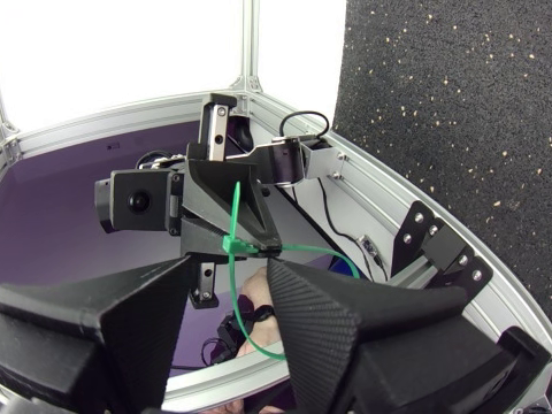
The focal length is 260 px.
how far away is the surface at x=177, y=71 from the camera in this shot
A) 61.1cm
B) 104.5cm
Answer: A)
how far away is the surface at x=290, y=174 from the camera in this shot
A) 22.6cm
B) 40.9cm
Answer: B)
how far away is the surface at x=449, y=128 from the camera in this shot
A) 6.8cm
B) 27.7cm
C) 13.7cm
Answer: B)
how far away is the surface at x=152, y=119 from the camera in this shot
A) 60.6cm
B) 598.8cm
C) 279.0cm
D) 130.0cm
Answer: A)
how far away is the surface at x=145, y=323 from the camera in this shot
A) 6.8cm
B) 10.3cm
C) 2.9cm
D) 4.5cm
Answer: A)
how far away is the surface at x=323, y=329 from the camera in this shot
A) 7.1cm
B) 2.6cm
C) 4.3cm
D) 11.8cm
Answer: A)
